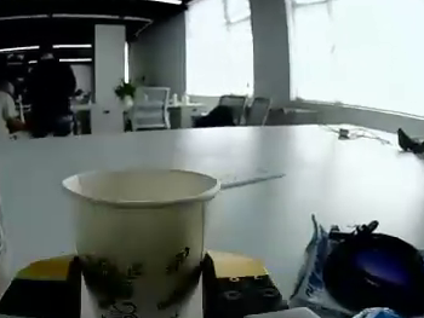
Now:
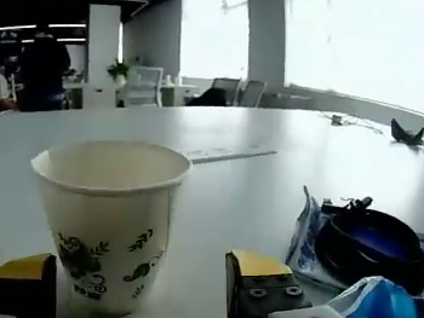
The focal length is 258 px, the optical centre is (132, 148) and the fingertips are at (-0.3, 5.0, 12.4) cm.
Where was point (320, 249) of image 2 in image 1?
[328, 277]
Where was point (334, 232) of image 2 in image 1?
[341, 259]
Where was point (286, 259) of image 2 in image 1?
[294, 289]
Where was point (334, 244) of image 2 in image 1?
[341, 272]
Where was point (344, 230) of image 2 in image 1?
[351, 256]
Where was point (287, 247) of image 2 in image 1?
[296, 278]
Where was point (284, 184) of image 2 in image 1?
[293, 208]
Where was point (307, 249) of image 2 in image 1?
[314, 278]
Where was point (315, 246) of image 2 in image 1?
[323, 273]
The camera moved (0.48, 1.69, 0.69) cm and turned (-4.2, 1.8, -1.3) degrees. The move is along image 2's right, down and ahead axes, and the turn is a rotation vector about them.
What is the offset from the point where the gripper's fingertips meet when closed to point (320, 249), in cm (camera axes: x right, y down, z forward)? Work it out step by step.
Match in image 1: (328, 277)
Lens distortion: too large to triangulate
Depth by eye ≈ 13.8 cm
Right of the camera ≈ 13.5 cm
Down from the camera ≈ 7.3 cm
From the fingertips = (right, down, depth) - fingertips = (13.5, 7.3, 13.8) - (-0.3, 5.0, 12.4) = (13.8, 2.3, 1.4) cm
Between the fingers? no
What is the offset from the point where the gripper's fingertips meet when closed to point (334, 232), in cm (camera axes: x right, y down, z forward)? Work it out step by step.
Match in image 1: (341, 259)
Lens distortion: too large to triangulate
Depth by eye ≈ 14.4 cm
Right of the camera ≈ 15.5 cm
Down from the camera ≈ 6.5 cm
From the fingertips = (right, down, depth) - fingertips = (15.5, 6.5, 14.4) - (-0.3, 5.0, 12.4) = (15.8, 1.5, 2.0) cm
Between the fingers? no
